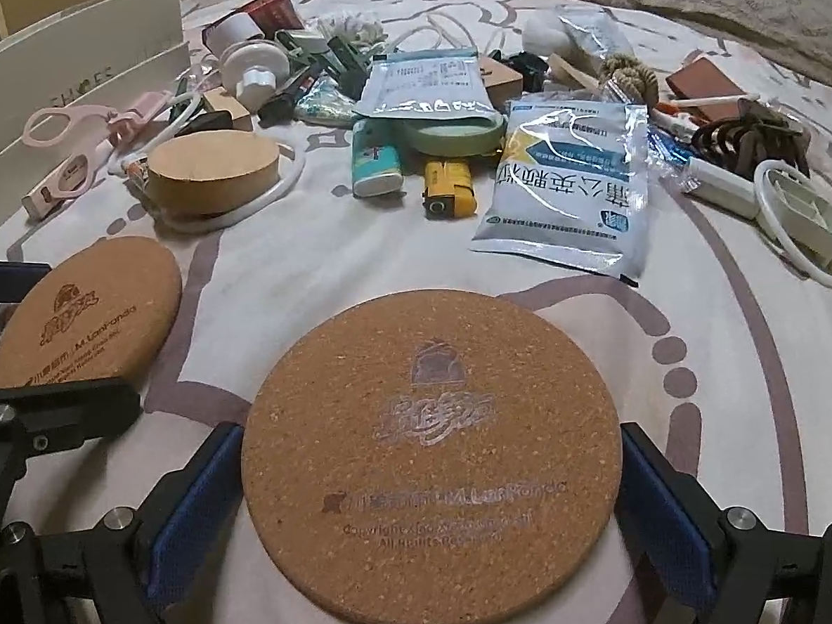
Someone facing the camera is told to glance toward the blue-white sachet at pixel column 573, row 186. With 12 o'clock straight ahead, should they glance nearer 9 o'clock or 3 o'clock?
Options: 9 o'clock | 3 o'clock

9 o'clock

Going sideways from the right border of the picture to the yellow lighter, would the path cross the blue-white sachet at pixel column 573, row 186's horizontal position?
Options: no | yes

yes

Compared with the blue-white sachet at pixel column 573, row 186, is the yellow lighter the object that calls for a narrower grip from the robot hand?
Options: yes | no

yes

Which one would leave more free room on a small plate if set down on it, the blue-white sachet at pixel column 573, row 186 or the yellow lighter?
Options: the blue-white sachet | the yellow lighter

the yellow lighter

